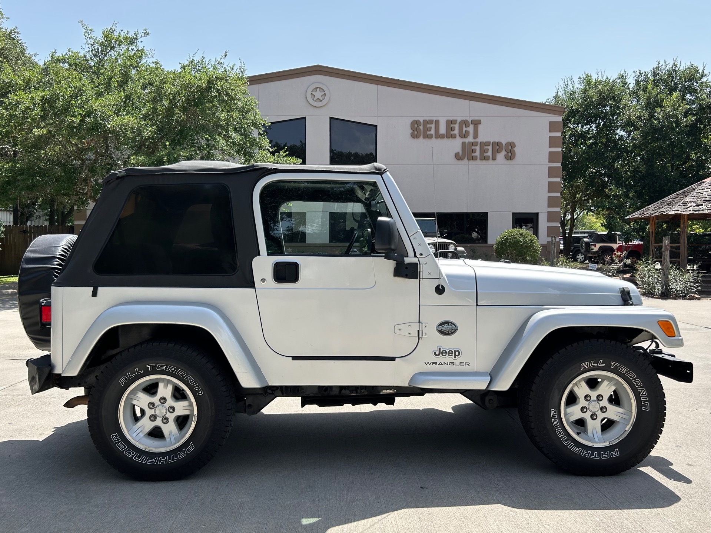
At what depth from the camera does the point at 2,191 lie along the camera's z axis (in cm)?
1522

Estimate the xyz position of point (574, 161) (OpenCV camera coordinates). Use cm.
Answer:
(1105, -531, 2952)

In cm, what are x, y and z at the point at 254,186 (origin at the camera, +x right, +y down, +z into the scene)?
(-69, -55, 402)

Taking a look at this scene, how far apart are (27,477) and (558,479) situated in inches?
142

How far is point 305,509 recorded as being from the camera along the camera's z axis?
3.50 m

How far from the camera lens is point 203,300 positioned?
12.9 feet

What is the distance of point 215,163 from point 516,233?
53.8 ft

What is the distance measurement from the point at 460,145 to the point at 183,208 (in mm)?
18961

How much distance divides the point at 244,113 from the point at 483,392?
14.3 m

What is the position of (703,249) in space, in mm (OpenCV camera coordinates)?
(12199, -597, 20484)

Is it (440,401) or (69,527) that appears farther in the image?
(440,401)

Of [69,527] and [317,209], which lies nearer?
[69,527]

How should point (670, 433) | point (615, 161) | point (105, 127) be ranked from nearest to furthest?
1. point (670, 433)
2. point (105, 127)
3. point (615, 161)

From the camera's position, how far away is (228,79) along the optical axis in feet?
51.9

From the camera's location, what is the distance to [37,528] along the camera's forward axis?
3.25 meters

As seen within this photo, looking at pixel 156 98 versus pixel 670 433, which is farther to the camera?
pixel 156 98

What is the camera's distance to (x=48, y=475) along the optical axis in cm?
402

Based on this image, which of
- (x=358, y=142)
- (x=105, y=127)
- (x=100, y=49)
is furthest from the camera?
(x=358, y=142)

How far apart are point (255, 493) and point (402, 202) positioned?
7.01 ft

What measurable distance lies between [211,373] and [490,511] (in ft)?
6.40

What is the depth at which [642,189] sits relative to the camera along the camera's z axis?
2669 centimetres

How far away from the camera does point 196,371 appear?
12.7ft

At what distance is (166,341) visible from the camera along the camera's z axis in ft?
13.0
